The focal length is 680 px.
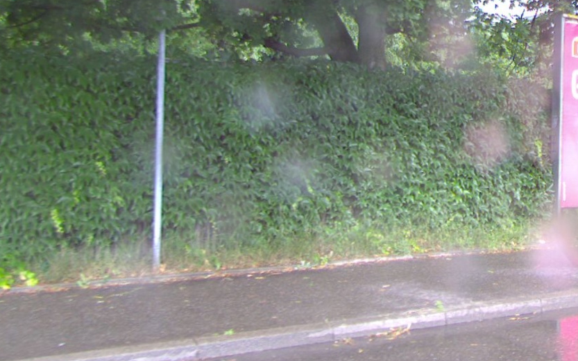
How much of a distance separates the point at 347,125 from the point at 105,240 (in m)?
2.98

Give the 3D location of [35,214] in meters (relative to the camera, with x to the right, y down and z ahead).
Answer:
(-2.44, 0.30, 7.24)

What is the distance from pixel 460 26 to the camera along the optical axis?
10.6m

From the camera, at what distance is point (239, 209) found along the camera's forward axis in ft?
25.7

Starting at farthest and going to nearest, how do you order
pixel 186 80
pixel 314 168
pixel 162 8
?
pixel 314 168 > pixel 186 80 > pixel 162 8

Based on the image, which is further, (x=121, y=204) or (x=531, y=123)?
(x=531, y=123)

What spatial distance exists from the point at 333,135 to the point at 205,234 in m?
1.85

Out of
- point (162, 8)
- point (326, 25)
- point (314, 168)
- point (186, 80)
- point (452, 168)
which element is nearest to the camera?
point (162, 8)

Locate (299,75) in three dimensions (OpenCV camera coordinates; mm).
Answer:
(135, -1186, 8031)

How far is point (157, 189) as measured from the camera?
7.42 meters

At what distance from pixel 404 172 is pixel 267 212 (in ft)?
5.96

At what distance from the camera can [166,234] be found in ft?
24.9

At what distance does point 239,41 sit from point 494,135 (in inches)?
146

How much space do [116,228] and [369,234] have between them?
2742 mm

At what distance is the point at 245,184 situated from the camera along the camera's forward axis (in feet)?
25.6

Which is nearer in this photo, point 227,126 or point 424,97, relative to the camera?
point 227,126

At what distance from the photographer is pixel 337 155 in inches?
326

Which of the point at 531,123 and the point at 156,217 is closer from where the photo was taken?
the point at 156,217

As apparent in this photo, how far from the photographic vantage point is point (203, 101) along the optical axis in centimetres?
754

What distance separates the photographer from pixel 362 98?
8.42 metres

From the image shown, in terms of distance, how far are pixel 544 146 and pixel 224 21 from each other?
5006 millimetres

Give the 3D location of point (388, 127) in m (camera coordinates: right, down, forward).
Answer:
(1.25, -0.64, 8.49)

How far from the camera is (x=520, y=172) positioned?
909cm
